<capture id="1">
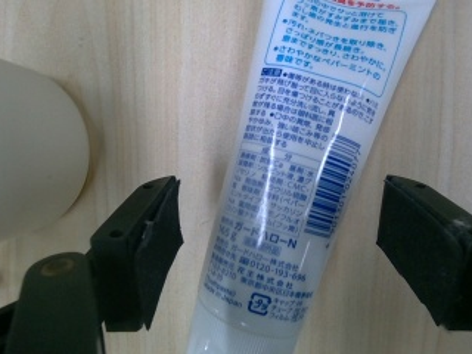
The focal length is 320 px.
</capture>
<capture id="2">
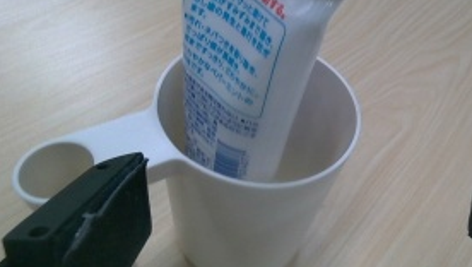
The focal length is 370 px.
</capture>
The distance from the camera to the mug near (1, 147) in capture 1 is 0.092 m.
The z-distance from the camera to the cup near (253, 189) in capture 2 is 0.110 m.
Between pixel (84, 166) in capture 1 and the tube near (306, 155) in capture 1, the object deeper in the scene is pixel (84, 166) in capture 1.
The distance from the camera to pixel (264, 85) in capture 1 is 0.102 m.
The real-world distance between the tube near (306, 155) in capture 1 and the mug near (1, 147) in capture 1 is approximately 0.087 m.
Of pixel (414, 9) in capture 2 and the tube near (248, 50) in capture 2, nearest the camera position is the tube near (248, 50) in capture 2.
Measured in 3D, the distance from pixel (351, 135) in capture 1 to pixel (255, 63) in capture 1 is 0.039 m.
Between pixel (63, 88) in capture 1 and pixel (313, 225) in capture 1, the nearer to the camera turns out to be pixel (313, 225) in capture 1.
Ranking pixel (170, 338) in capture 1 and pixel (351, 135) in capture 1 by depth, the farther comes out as pixel (170, 338) in capture 1.
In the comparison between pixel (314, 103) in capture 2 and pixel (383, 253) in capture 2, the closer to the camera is pixel (314, 103) in capture 2.
